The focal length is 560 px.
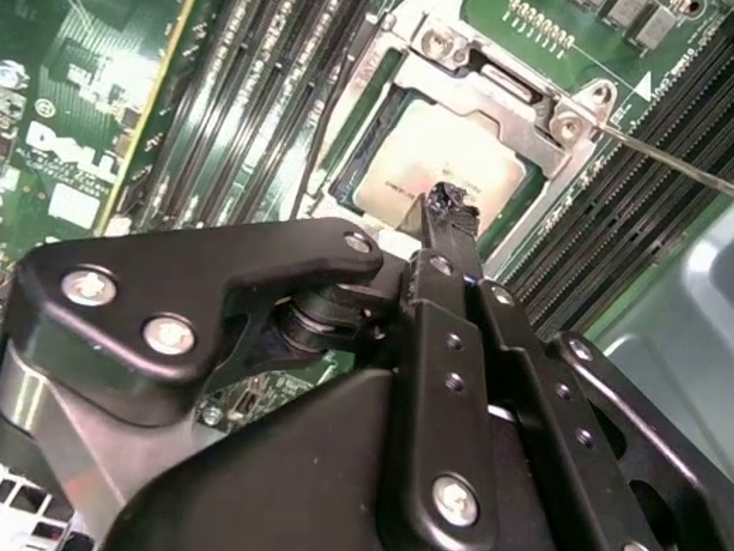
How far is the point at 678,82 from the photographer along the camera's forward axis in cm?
15.7

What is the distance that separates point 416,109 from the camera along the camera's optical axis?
0.16 m

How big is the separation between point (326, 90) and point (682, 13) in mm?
102

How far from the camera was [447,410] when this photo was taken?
7.7cm

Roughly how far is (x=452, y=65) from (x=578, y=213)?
6.4 cm

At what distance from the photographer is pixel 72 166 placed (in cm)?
17.6

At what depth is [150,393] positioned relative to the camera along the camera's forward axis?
67 mm

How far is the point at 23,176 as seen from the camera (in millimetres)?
177

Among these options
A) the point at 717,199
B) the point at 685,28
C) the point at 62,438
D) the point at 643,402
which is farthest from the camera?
the point at 717,199

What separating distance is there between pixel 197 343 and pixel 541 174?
5.10 inches

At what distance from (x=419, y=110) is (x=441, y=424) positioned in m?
0.11

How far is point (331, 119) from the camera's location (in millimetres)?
164

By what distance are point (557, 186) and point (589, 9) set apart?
53mm

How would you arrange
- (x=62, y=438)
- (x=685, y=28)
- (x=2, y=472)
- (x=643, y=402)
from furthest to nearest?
(x=2, y=472), (x=685, y=28), (x=643, y=402), (x=62, y=438)

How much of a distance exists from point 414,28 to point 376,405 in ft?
0.36

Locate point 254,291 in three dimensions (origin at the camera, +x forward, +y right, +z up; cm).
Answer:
(9.2, -1.8, -0.2)

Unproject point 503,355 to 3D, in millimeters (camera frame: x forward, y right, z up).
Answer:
(104, 26, -15)

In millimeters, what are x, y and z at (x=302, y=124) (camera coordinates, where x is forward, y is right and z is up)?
(165, -19, 45)

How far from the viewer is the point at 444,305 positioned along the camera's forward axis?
110 millimetres

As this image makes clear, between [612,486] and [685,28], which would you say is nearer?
[612,486]

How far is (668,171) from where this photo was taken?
0.558 ft

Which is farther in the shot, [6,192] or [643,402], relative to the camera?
[6,192]
